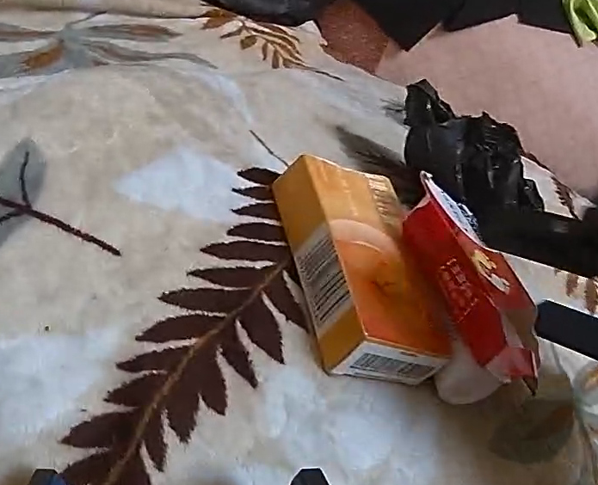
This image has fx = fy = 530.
Point to a red packet, then give the depth in centimeters.
Answer: (x=467, y=280), 19.7 centimetres
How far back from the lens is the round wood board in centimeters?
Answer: Round wood board not found.
Camera-to-orange box range in centimeters?
Answer: About 19.3 centimetres.
Find a crumpled black bag and give the pixel.
Answer: (x=467, y=160)
